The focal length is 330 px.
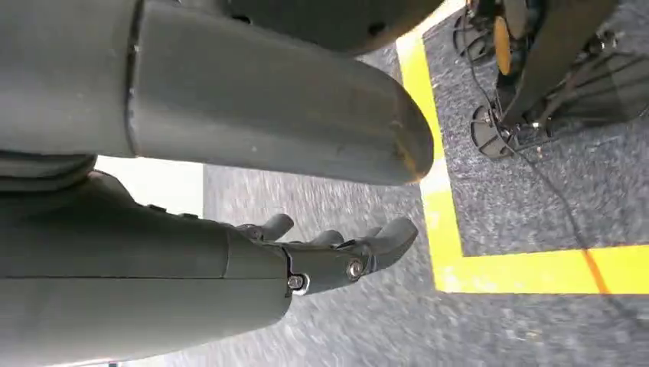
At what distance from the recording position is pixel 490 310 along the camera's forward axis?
525 mm

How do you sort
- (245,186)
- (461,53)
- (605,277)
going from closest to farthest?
(605,277) → (461,53) → (245,186)

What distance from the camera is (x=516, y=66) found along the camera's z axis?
0.329 meters

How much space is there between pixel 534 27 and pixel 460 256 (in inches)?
15.39

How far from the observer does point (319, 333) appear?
2.591 feet

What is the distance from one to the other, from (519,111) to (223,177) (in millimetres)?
929

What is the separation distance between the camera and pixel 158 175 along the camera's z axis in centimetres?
111.8

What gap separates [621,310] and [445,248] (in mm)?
238

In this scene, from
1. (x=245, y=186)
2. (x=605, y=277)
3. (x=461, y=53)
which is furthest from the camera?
(x=245, y=186)

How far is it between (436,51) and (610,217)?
15.03 inches

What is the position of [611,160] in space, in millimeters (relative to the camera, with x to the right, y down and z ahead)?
(377, -33, 432)

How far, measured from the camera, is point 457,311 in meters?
0.560

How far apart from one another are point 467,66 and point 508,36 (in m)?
0.283

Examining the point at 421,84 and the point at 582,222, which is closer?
the point at 582,222

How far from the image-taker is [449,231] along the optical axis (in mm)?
579

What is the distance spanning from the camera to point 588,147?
0.449 m

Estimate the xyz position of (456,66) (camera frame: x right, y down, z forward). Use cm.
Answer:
(23.3, -21.3, 58.5)

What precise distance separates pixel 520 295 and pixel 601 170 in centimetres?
20.9

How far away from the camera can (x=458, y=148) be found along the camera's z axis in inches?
22.75

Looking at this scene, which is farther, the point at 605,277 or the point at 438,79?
the point at 438,79

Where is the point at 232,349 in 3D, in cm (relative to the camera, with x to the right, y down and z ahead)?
(-30.1, 53.0, 106.4)

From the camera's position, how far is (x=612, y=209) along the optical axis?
0.429 metres
